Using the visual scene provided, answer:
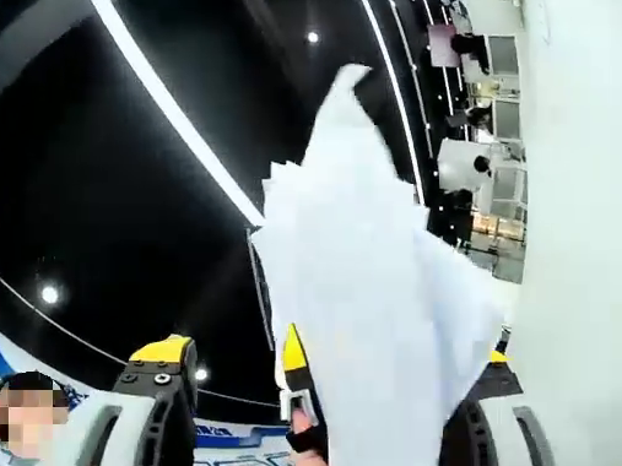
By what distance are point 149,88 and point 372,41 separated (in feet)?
11.69

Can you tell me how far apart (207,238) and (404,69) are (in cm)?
473.2

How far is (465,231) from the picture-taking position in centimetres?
437.5

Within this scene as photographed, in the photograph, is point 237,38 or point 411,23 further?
point 411,23

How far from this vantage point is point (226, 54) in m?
1.92

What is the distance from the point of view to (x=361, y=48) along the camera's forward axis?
3.12 meters

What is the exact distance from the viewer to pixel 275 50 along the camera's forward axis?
226.1 cm

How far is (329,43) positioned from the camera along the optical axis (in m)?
2.70

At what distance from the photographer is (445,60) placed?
7.118 feet

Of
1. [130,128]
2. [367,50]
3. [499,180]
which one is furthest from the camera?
[367,50]

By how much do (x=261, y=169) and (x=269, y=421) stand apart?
3346mm

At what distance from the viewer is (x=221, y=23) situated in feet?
5.74

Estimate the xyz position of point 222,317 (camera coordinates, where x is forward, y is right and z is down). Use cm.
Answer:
(253.2, -93.7, 89.4)

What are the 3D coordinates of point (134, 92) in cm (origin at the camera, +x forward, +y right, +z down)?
(141.6, -136.2, -106.2)

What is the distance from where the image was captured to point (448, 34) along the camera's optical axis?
1993mm

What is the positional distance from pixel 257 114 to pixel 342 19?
2122 millimetres

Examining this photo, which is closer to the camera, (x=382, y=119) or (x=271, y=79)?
(x=271, y=79)

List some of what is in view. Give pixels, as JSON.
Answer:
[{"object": "white wall", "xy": [610, 236]}]
